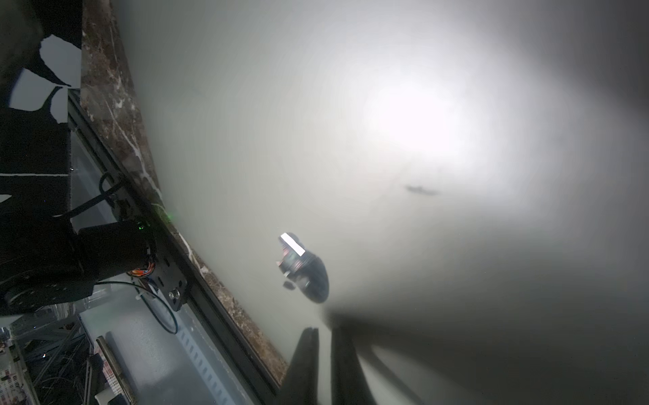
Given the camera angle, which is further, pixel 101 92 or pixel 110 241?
pixel 101 92

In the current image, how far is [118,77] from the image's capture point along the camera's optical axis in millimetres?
300

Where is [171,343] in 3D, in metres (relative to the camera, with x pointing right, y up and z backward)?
(-0.230, -0.194, -0.348)

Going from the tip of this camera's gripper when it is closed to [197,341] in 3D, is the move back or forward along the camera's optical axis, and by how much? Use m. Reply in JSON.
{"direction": "forward", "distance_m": 0.209}

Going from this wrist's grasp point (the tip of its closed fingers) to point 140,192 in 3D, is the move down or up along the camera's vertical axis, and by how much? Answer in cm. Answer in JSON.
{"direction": "up", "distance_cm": 7.2}

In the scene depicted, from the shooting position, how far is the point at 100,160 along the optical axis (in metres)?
0.37

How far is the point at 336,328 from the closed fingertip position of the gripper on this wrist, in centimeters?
7.1

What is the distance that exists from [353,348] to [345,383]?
107 millimetres

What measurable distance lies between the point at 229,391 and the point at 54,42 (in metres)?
0.54

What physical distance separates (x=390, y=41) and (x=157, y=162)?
1.011ft

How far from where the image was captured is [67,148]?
1.417 ft

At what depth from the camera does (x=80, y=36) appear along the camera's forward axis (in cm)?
34.5

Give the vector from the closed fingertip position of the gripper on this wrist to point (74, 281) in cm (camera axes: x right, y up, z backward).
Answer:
(-26.0, -2.2, -14.3)

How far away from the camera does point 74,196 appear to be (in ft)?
1.54

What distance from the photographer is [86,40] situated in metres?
0.33

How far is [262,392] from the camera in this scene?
248 mm

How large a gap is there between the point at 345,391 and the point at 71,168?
0.65 meters

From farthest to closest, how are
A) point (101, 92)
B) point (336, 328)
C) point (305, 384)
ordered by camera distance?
point (101, 92)
point (336, 328)
point (305, 384)

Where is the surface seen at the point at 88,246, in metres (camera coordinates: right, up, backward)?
(-0.273, -0.042, -0.265)

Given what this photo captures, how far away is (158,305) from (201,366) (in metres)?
0.11

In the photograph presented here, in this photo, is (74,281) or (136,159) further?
(136,159)

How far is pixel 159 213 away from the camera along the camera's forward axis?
30.5 centimetres

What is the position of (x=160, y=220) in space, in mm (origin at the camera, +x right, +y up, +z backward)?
(-217, -16, -306)

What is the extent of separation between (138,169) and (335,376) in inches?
14.42

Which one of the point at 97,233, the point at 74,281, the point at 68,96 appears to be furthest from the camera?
the point at 68,96

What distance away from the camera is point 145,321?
38.7 centimetres

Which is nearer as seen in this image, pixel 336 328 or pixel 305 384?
pixel 305 384
